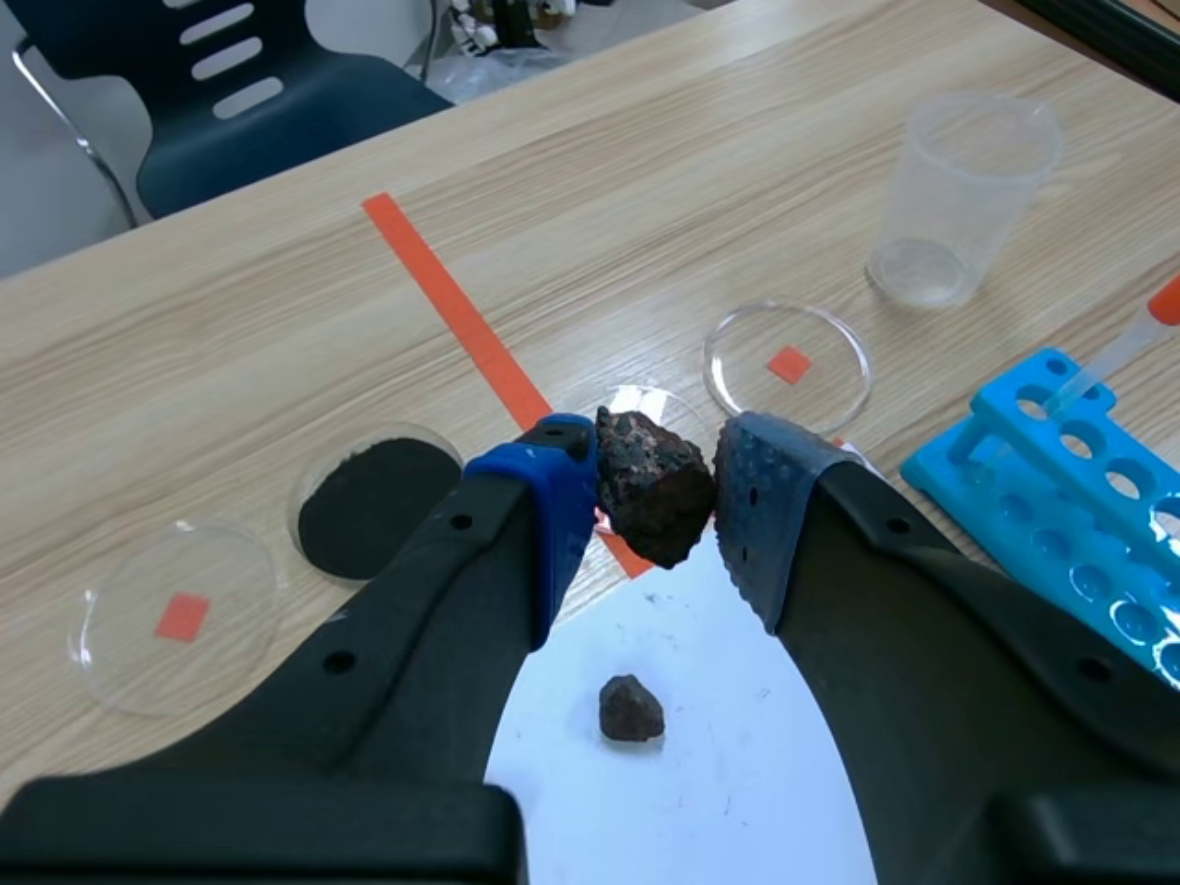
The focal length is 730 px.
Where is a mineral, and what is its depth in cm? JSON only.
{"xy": [651, 476], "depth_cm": 13.7}
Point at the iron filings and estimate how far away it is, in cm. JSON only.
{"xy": [375, 509], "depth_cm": 35.9}
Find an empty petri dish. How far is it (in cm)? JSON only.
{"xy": [170, 614], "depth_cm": 33.4}
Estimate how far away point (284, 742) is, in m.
0.067
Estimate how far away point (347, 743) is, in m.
0.066
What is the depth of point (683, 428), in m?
0.384
